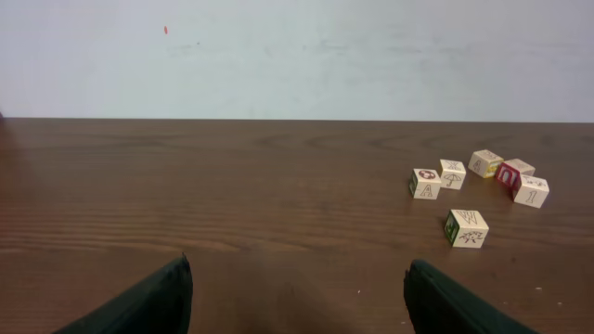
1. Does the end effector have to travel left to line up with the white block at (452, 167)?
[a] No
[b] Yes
a
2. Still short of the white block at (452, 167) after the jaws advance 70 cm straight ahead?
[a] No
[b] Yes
a
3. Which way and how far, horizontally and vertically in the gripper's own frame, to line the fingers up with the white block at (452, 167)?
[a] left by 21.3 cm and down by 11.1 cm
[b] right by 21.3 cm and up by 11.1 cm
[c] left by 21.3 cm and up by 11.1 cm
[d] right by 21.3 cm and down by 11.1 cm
d
